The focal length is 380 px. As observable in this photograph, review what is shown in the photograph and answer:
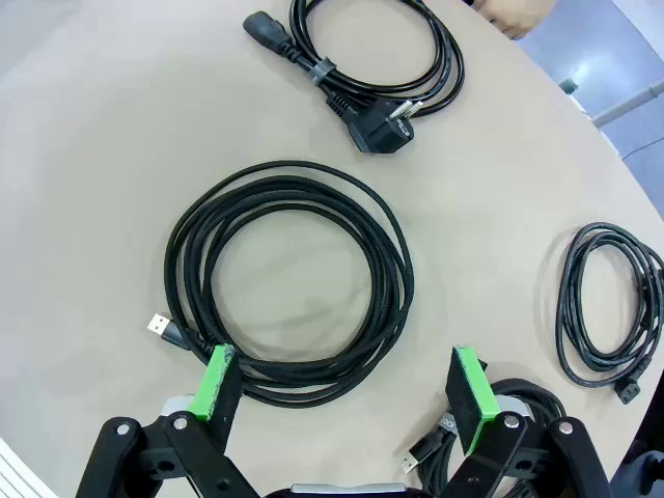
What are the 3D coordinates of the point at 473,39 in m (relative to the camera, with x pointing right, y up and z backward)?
(0.138, 0.214, -0.306)

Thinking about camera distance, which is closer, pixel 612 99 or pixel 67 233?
pixel 67 233

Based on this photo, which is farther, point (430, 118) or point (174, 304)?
point (430, 118)

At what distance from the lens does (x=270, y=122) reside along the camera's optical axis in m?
0.262

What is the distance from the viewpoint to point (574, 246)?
0.289m

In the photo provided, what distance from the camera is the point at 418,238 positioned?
27.2 centimetres

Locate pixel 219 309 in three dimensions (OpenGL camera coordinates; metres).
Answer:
(-0.076, -0.034, -0.242)

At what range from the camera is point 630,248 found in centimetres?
30.2

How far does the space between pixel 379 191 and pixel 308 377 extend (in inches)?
5.52

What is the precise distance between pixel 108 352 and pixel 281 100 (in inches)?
8.80

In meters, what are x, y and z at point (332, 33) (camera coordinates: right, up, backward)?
(0.000, 0.191, -0.280)

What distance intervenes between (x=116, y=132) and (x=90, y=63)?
0.082 meters

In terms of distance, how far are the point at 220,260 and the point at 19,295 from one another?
16.9 centimetres

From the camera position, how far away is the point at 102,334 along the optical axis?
225 millimetres

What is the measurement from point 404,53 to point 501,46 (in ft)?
0.388

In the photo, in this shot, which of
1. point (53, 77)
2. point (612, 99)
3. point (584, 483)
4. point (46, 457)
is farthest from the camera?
point (612, 99)

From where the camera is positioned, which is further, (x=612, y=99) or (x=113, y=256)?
(x=612, y=99)

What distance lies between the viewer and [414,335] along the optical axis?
0.263 meters

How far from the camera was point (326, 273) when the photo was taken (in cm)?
25.7

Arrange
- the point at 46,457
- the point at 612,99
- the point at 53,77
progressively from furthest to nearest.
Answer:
the point at 612,99, the point at 53,77, the point at 46,457

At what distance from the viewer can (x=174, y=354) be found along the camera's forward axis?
9.18 inches

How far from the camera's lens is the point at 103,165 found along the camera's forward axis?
0.778ft

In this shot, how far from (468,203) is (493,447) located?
0.759 feet
